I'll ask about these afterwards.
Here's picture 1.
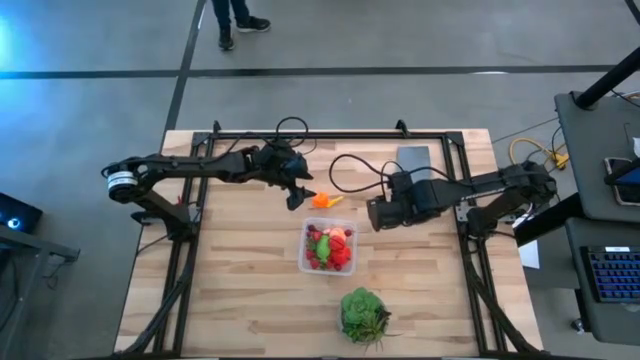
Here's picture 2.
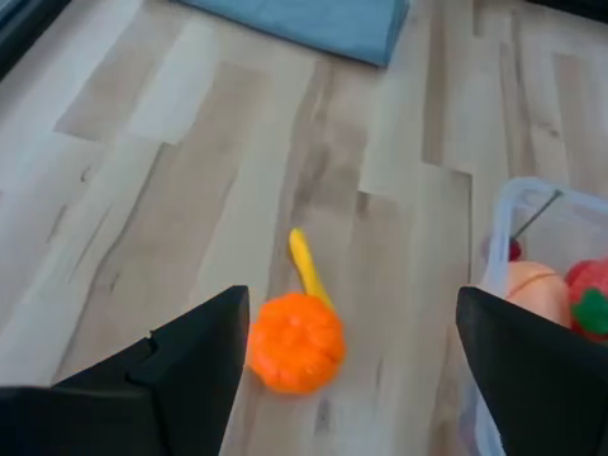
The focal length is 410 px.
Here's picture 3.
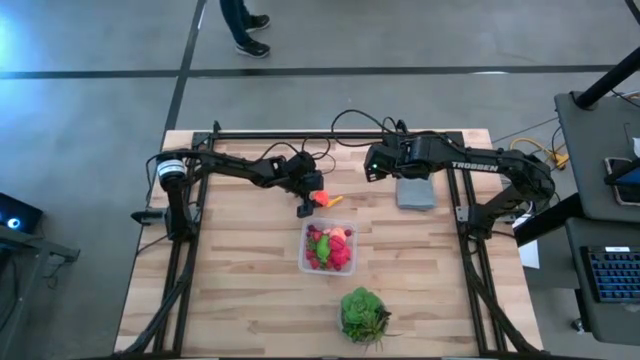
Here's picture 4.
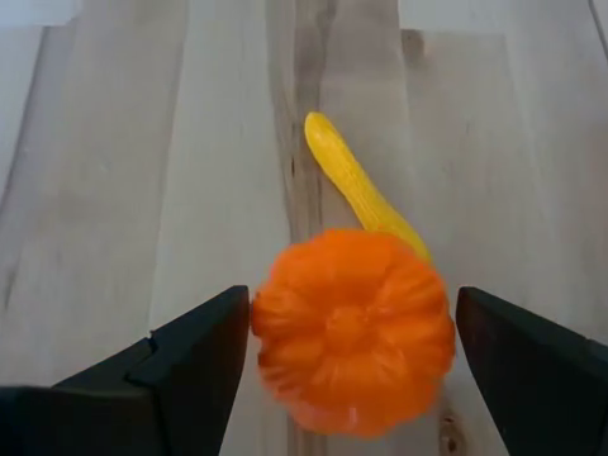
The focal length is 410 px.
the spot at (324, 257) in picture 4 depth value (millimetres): 101
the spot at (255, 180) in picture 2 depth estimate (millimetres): 294
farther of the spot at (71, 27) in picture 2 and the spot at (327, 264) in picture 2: spot at (71, 27) in picture 2
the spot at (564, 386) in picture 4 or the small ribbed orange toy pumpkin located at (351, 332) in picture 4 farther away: small ribbed orange toy pumpkin located at (351, 332) in picture 4
